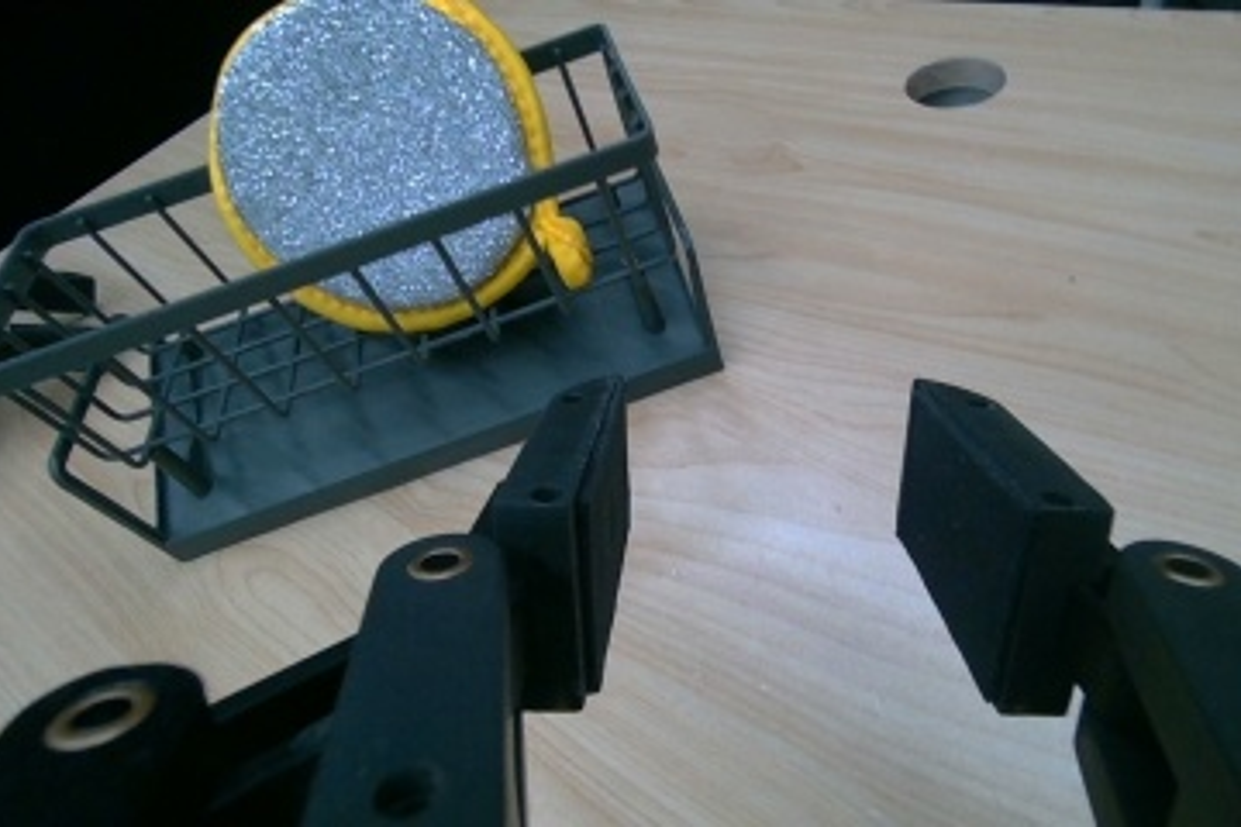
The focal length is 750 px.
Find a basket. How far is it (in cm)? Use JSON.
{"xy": [243, 415], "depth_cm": 28.1}
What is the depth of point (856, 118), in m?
0.387
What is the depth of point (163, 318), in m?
0.221
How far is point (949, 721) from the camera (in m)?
0.200
